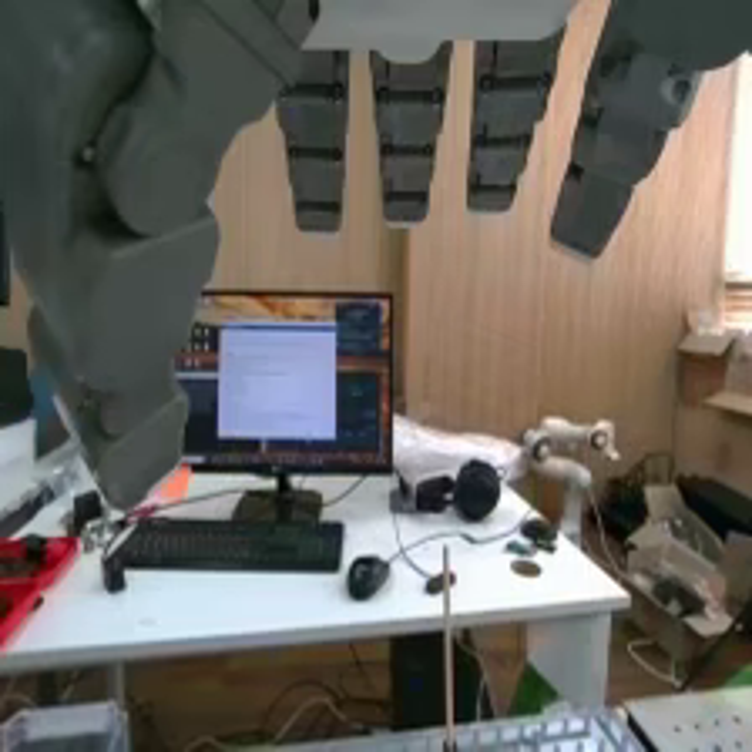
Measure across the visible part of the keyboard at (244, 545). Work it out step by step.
Physical span ≈ 42.4 cm
Edge pixels: (126, 543), (340, 548)
Apparent span = √((340 − 126)² + (548 − 543)²) = 214 px
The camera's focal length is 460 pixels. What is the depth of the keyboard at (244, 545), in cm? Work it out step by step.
Depth = focal length × physical span / apparent span = 460 × 42.4 / 214 = 91.1 cm
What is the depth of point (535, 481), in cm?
278.5
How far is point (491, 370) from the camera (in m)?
2.65
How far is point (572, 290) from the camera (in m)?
2.73
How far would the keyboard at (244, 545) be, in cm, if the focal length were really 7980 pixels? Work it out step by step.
Depth = focal length × physical span / apparent span = 7980 × 42.4 / 214 = 1581.1 cm
